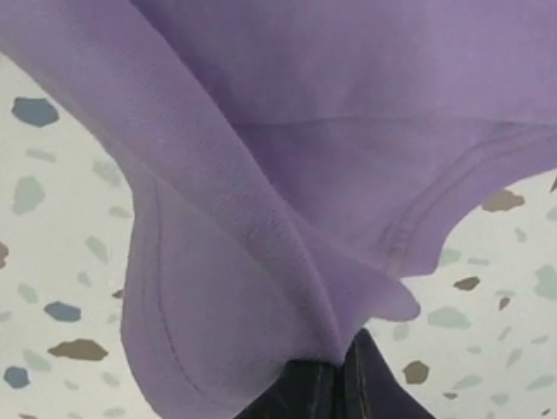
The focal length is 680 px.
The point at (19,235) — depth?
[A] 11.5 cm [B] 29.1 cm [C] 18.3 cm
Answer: B
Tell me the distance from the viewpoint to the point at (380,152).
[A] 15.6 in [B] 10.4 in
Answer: B
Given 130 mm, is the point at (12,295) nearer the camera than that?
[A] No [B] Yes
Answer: A
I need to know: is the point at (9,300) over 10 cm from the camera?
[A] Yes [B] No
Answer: A
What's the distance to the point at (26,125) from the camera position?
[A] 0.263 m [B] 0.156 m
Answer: A
